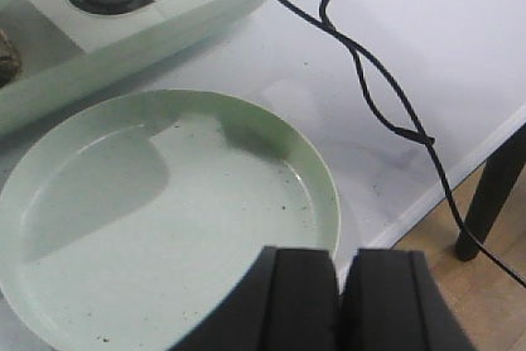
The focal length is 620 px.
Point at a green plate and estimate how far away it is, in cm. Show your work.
Location: (143, 206)
Edge pixels: (8, 299), (294, 129)
Apparent size = √((294 − 8)² + (299 − 129)²) = 333 px
Actual size ≈ 18.4 cm
Depth = focal length × actual size ÷ apparent size = 620 × 18.4 ÷ 333 = 34.3 cm
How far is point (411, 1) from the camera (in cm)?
53.7
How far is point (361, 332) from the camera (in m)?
0.086
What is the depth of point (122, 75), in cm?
39.6
